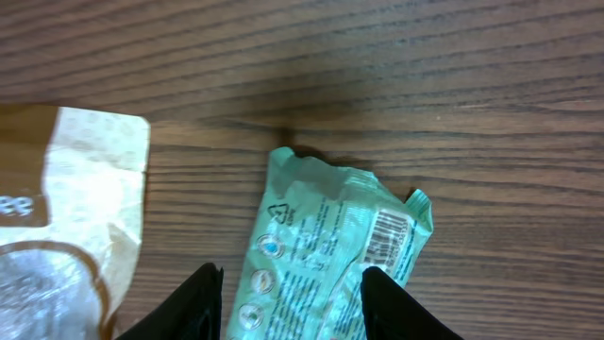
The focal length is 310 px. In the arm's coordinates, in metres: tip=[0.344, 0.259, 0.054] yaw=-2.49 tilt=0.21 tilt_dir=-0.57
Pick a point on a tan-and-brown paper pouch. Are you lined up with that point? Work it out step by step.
Tan-and-brown paper pouch: at (74, 150)
Where the gripper would land: (305, 235)
Gap right in the image: about -0.116 m
Gap up in the image: about 0.029 m
Image right, in the arm's axes = (cos(yaw), sin(yaw)) = (cos(-2.49), sin(-2.49)) = (-0.795, -0.606)
Image up, in the arm's axes = (-sin(yaw), cos(yaw)) = (0.606, -0.795)
Move = gap right * image right + gap up * image up = -0.116 * (-0.795, -0.606) + 0.029 * (0.606, -0.795) = (0.110, 0.047) m
Goal = tip + move = (0.344, 0.259) + (0.110, 0.047) = (0.454, 0.306) m
Distance to move = sqrt(0.110^2 + 0.047^2) = 0.120 m
Lined up (within 0.02 m)? 0.120 >= 0.02, so no
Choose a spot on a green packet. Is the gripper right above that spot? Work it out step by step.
Green packet: at (336, 228)
Where the gripper would land: (305, 235)
Gap right in the image: about 0.013 m
Gap up in the image: about 0.004 m
Image right, in the arm's axes = (cos(yaw), sin(yaw)) = (cos(-2.49), sin(-2.49)) = (-0.795, -0.606)
Image up, in the arm's axes = (-sin(yaw), cos(yaw)) = (0.606, -0.795)
Move = gap right * image right + gap up * image up = 0.013 * (-0.795, -0.606) + 0.004 * (0.606, -0.795) = (-0.008, -0.011) m
Goal = tip + move = (0.344, 0.259) + (-0.008, -0.011) = (0.336, 0.248) m
Distance to move = sqrt((-0.008)^2 + (-0.011)^2) = 0.014 m
Lined up (within 0.02 m)? 0.014 < 0.02, so yes
